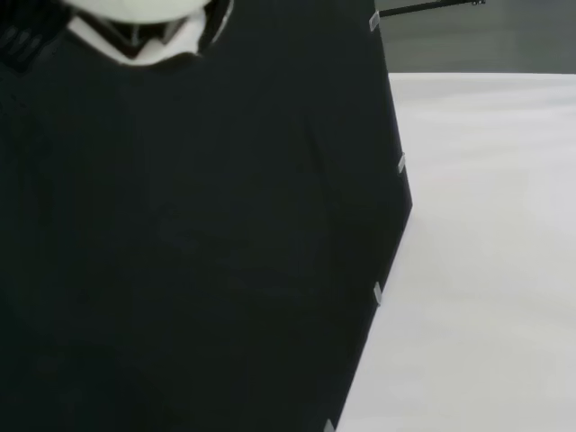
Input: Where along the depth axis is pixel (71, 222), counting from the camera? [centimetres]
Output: Roughly 38.0 cm.
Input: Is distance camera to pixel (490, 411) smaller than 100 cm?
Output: Yes.
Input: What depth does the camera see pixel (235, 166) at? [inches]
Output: Roughly 22.0 in.
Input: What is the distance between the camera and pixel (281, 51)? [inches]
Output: Roughly 25.0 in.
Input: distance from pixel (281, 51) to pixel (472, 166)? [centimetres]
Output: Roughly 72.2 cm.
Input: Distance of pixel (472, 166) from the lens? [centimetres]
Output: Roughly 122.3 cm.
